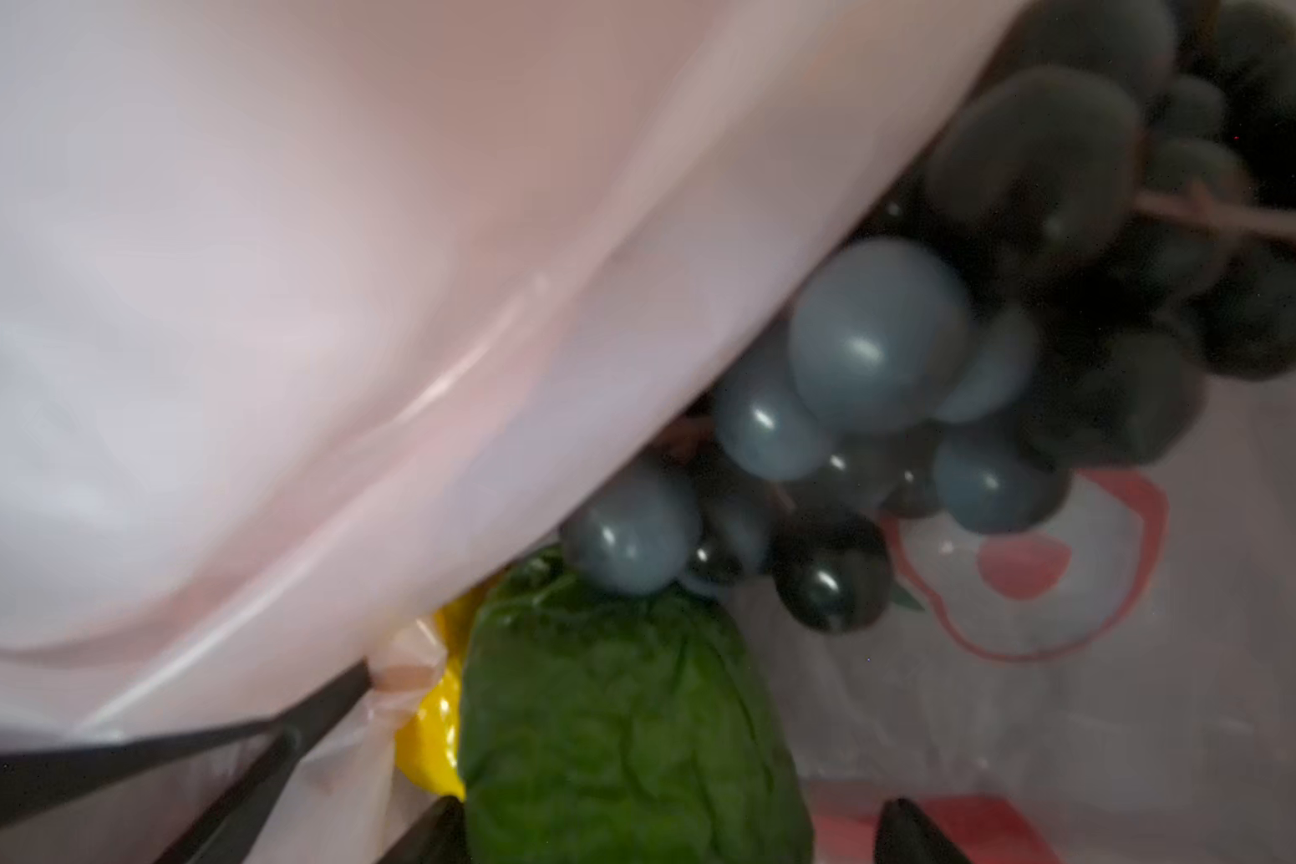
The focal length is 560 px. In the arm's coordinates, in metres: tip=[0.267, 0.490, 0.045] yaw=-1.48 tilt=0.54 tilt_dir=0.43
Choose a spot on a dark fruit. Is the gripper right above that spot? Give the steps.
Dark fruit: pixel (830, 551)
Where the gripper would land: (669, 822)
Offset right in the image ≈ 0.026 m
Offset up in the image ≈ 0.043 m
Image right, in the arm's axes = (cos(yaw), sin(yaw)) = (cos(-1.48), sin(-1.48)) = (0.091, -0.996)
Image up, in the arm's axes = (-sin(yaw), cos(yaw)) = (0.996, 0.091)
Move = offset right × image right + offset up × image up = 0.026 × (0.091, -0.996) + 0.043 × (0.996, 0.091) = (0.045, -0.022) m
Target = tip + move = (0.267, 0.490) + (0.045, -0.022) = (0.312, 0.468) m
Length of the move = √(0.045² + (-0.022)²) = 0.050 m
Lined up (within 0.02 m)? 0.050 ≥ 0.02, so no
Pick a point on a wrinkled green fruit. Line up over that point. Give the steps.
Wrinkled green fruit: pixel (636, 809)
Where the gripper would land: (669, 822)
Offset right in the image ≈ 0.000 m
Offset up in the image ≈ 0.012 m
Image right, in the arm's axes = (cos(yaw), sin(yaw)) = (cos(-1.48), sin(-1.48)) = (0.091, -0.996)
Image up, in the arm's axes = (-sin(yaw), cos(yaw)) = (0.996, 0.091)
Move = offset right × image right + offset up × image up = 0.000 × (0.091, -0.996) + 0.012 × (0.996, 0.091) = (0.012, 0.001) m
Target = tip + move = (0.267, 0.490) + (0.012, 0.001) = (0.279, 0.491) m
Length of the move = √(0.012² + 0.001²) = 0.012 m
Already lined up (within 0.02 m)? 0.012 < 0.02, so yes
